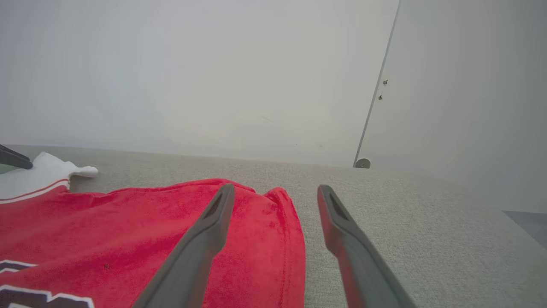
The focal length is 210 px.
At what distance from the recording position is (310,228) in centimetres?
23.0

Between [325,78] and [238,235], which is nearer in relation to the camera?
[238,235]

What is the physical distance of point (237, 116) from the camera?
51.4cm

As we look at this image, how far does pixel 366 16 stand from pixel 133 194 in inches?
19.50

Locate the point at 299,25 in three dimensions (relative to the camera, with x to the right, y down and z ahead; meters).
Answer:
(0.054, -0.255, 0.420)

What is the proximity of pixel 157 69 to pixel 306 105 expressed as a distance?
0.345 meters

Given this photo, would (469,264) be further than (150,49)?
No

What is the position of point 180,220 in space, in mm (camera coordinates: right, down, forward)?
(-93, 69, 213)

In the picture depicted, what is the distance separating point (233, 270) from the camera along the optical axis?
17.1cm

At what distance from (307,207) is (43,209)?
0.292 m

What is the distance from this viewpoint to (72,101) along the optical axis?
487 millimetres

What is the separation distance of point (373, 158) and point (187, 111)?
0.486m

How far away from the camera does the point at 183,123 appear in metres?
0.518

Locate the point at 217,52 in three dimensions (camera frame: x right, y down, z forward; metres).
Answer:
(-0.118, -0.215, 0.449)

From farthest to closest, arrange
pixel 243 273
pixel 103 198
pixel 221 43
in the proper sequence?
1. pixel 221 43
2. pixel 103 198
3. pixel 243 273

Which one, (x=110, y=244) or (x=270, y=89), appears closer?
(x=110, y=244)

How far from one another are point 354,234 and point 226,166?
0.285m

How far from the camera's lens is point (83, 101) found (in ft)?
1.600

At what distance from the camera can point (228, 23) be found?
42.3 cm

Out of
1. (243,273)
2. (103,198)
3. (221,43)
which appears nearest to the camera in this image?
(243,273)

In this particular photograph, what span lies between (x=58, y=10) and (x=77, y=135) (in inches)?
11.15

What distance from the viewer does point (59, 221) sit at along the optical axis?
20.2cm

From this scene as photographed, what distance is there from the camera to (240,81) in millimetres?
477
